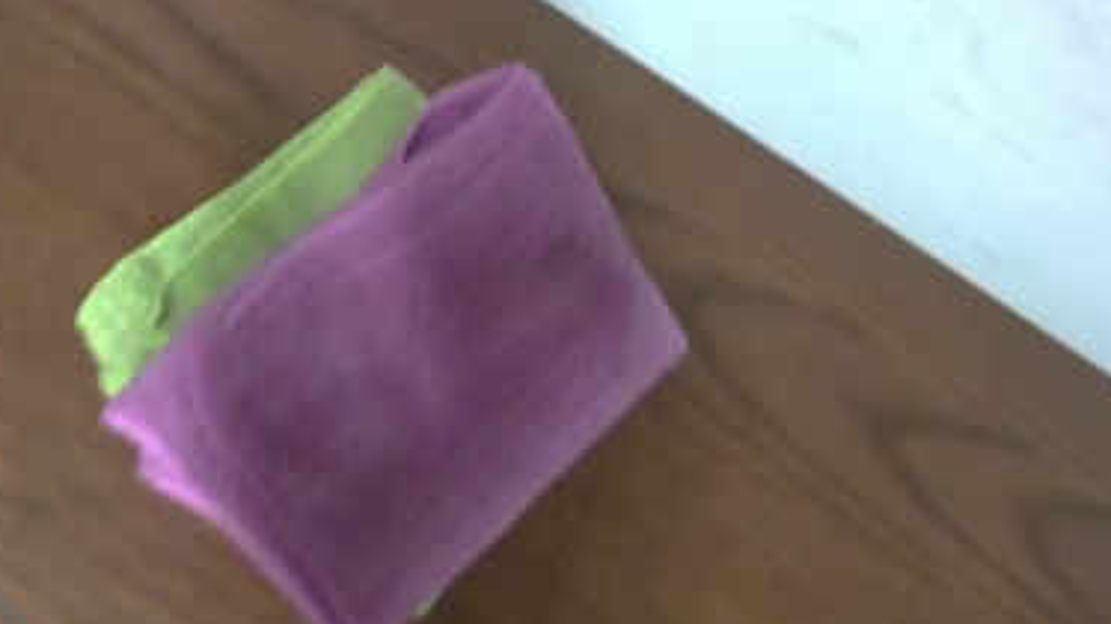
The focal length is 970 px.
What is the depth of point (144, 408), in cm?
25.5
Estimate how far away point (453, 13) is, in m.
0.43
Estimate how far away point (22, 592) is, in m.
0.31
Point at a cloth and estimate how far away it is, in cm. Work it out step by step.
Pixel: (378, 396)
Edges: (230, 537), (598, 187)
Size in the image = sqrt((598 - 230)**2 + (537 - 187)**2) = 508 px
True size ~ 15.6 cm
Depth = focal length * true size / size in the image = 970 * 15.6 / 508 = 29.8 cm
